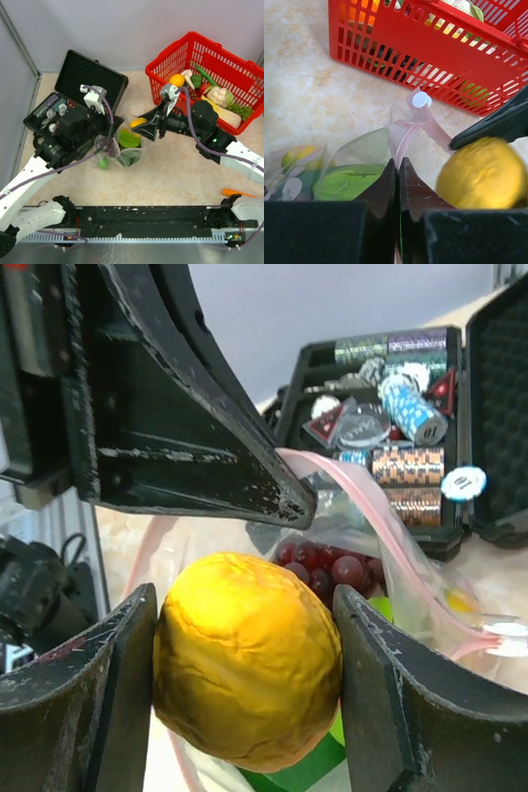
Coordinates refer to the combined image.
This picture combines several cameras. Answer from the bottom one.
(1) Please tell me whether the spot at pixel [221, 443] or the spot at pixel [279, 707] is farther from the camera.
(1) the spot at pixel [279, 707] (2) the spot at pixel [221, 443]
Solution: 2
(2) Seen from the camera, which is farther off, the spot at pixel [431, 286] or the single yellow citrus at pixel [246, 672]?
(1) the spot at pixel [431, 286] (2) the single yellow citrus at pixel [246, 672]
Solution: 1
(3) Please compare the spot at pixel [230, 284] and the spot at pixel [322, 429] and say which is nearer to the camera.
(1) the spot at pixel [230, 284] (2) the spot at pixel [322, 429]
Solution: 2
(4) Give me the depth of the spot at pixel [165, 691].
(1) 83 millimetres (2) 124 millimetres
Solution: 2
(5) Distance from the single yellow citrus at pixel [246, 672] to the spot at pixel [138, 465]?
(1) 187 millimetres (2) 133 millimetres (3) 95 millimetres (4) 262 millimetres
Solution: 3
